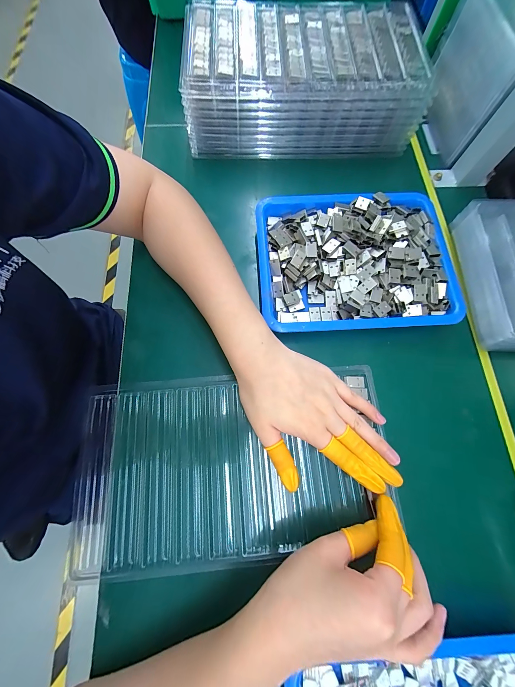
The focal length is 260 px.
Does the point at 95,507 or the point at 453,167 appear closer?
the point at 95,507

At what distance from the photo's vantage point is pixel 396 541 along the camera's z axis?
0.618ft

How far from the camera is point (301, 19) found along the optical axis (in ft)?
1.125

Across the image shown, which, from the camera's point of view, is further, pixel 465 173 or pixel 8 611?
pixel 8 611

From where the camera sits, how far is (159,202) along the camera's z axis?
24.9cm

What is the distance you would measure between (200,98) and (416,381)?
411 mm

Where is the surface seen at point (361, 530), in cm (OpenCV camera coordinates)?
(8.5, 15.1, 20.8)

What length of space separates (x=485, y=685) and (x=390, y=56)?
2.009ft

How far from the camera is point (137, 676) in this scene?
185 mm

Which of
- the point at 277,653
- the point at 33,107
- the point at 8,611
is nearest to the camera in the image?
the point at 277,653

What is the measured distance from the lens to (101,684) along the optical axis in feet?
0.626

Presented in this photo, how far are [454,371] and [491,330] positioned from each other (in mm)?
55

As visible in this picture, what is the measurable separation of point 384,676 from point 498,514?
164 millimetres

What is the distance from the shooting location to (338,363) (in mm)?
278

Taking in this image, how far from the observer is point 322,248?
0.290 m

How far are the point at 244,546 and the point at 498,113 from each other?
528 millimetres

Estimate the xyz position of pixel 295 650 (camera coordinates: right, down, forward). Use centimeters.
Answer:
(2.4, 19.3, 16.2)

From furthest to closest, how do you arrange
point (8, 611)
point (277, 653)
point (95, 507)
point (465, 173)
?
point (8, 611) → point (465, 173) → point (95, 507) → point (277, 653)

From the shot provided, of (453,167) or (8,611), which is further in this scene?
(8,611)

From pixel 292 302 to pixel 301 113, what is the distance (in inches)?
9.50

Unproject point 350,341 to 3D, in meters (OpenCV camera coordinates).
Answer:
(0.100, -0.002, 0.276)

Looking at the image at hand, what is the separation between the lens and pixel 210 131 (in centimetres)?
33.7

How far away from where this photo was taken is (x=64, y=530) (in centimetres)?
88.0
